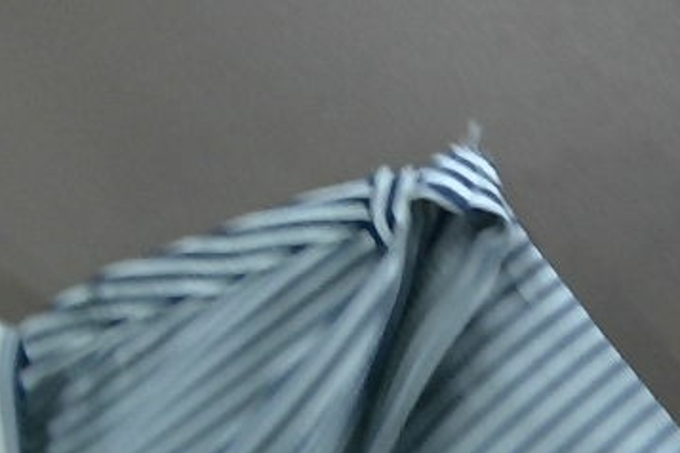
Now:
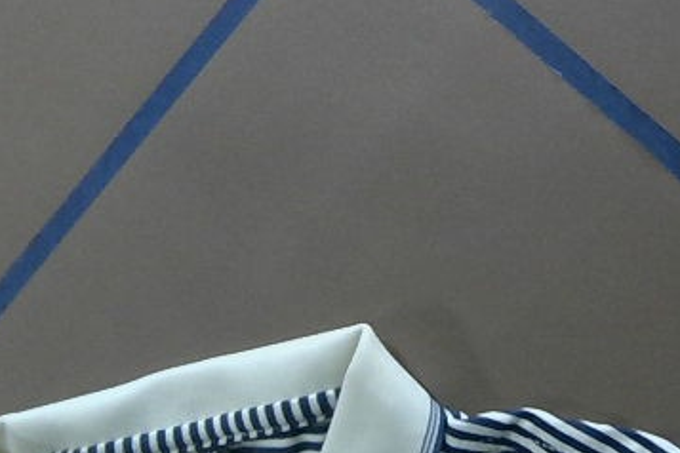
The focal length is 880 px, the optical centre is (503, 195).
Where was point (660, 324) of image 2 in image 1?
out of view
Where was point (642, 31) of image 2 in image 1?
out of view
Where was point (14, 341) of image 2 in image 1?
out of view
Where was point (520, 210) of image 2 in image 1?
out of view
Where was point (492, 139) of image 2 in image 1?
out of view
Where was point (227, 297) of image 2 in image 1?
out of view
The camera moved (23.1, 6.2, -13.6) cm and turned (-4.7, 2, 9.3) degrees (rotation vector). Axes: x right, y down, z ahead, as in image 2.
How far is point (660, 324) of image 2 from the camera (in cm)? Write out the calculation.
Match in image 1: out of view, so can't triangulate
Depth ≈ 29.5 cm
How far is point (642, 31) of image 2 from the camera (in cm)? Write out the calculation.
Match in image 1: out of view, so can't triangulate
Depth ≈ 30.4 cm
